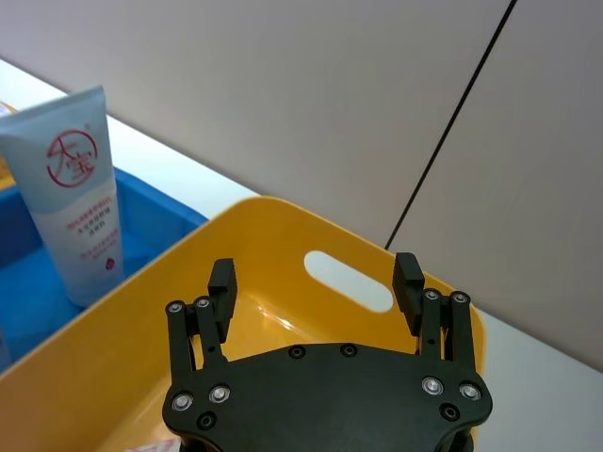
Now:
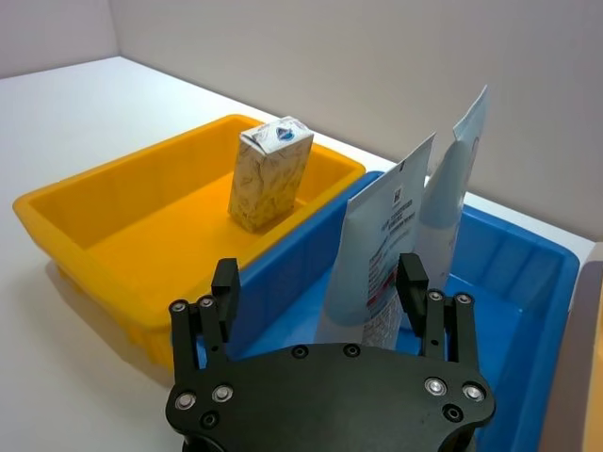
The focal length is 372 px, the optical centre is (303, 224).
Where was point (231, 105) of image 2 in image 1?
[16, 77]
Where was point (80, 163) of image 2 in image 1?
out of view
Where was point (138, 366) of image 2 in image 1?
out of view
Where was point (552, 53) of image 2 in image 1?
[253, 62]
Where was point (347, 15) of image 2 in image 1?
[102, 0]
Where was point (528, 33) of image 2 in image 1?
[234, 42]
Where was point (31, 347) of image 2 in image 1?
out of view
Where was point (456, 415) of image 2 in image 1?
on the gripper
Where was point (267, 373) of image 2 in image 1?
on the gripper
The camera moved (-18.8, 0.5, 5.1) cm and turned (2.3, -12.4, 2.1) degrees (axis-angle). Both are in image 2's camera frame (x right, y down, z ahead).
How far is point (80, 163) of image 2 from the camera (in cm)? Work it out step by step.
In image 1: out of view, so can't triangulate
Depth ≈ 42.2 cm
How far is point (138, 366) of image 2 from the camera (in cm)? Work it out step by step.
In image 1: out of view, so can't triangulate
Depth ≈ 23.9 cm
